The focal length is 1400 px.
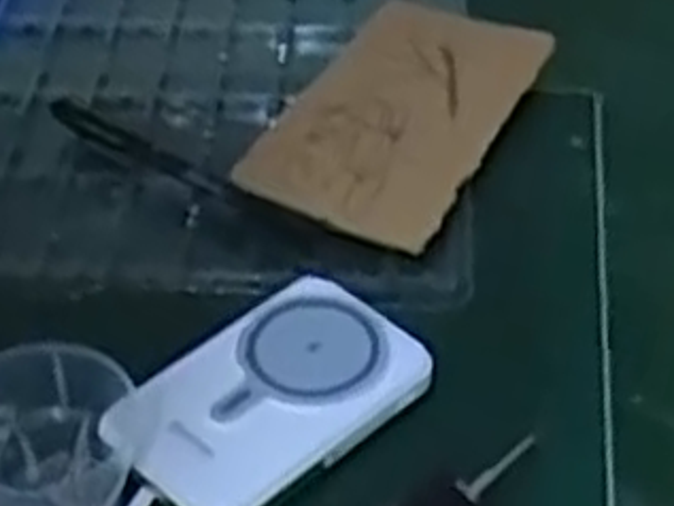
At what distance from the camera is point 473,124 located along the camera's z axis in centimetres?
64.2

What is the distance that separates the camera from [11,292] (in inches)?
23.25

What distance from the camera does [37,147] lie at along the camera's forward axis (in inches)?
25.27

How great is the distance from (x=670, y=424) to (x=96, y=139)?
3.184 feet

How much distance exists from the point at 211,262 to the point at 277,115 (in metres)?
0.088

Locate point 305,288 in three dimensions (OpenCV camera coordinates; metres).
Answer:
(-0.012, 0.014, 0.547)

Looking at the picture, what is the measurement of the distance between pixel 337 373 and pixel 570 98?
0.723 ft

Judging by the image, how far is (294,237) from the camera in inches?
23.83

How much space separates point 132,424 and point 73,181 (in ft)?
0.542

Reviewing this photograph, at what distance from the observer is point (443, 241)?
60.8cm

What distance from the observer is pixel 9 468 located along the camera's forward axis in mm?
507

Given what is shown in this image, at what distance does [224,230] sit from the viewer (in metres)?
0.616

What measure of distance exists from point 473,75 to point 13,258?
0.227m

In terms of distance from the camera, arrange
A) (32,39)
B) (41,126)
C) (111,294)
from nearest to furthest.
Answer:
(111,294) < (41,126) < (32,39)

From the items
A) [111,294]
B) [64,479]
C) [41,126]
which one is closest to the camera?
[64,479]

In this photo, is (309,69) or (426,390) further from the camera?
(309,69)

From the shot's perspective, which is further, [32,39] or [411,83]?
[32,39]

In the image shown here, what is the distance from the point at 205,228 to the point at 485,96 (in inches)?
5.70

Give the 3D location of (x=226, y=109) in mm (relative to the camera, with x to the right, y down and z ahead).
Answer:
(-53, -68, 675)

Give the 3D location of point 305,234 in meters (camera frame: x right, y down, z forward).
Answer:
(-0.014, -0.008, 0.603)

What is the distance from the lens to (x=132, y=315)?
583 mm

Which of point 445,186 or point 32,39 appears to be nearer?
point 445,186

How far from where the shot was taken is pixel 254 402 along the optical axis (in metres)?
0.507
